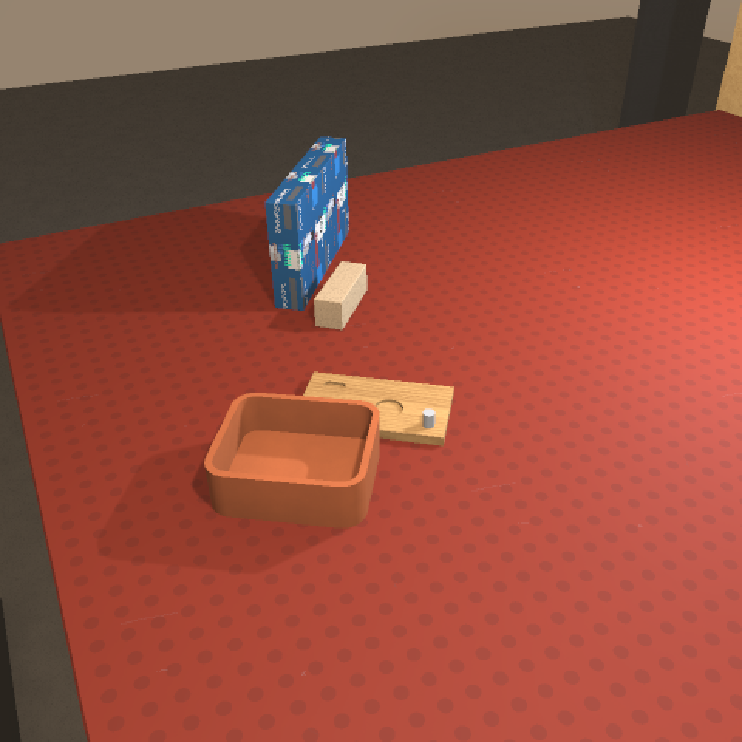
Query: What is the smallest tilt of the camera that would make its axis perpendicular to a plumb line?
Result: 35°
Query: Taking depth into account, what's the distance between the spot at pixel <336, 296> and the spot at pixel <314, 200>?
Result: 0.136 metres
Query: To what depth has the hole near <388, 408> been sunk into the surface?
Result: 0.004 metres
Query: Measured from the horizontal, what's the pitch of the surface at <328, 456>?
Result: 0°
